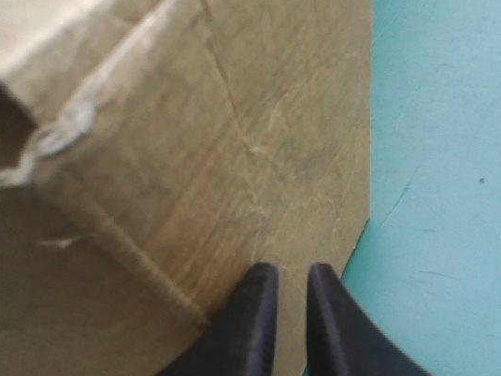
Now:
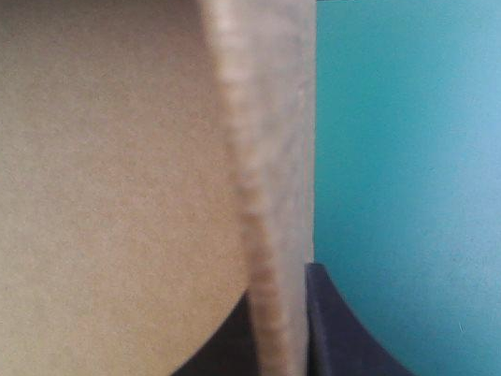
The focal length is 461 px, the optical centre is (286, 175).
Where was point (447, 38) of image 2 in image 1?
out of view
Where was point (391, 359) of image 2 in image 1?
on the gripper
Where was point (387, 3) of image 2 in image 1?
out of view
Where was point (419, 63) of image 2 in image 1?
out of view
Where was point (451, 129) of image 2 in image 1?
out of view
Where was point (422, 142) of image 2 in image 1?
out of view
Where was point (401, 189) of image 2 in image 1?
out of view
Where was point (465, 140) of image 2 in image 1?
out of view
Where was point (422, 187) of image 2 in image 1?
out of view
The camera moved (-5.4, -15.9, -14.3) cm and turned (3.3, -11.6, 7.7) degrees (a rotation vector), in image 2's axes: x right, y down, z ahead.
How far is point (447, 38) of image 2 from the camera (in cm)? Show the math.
Same point in image 1: out of view, so can't triangulate
Depth by eye ≈ 52.2 cm
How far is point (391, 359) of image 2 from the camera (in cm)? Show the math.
Same point in image 1: it moves with the camera, so can't triangulate
Depth by eye ≈ 7.6 cm
